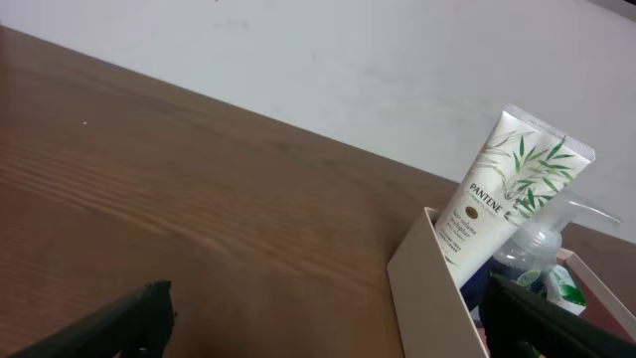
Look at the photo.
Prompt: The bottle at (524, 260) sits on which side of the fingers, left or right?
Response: right

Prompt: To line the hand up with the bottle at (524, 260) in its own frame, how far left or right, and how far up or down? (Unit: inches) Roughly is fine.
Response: 7 inches right, 5 inches down

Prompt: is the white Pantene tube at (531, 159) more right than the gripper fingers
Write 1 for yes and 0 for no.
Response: 1

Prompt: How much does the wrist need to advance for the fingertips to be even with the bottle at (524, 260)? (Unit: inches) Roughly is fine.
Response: 6 inches

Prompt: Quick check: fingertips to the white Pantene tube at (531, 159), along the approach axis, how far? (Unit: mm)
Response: 152 millimeters

